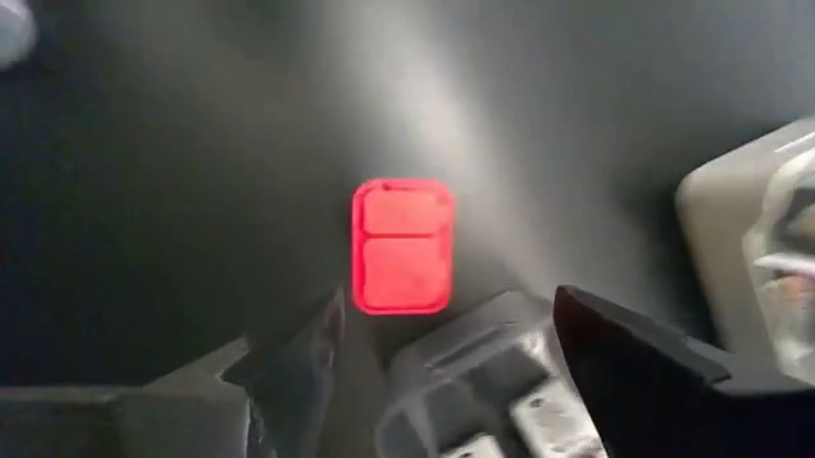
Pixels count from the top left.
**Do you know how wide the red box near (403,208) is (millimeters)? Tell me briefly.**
The physical width of the red box near (403,208) comes out to 47 millimeters.

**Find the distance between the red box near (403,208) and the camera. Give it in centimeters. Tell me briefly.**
The red box near (403,208) sits 19.0 centimeters from the camera.

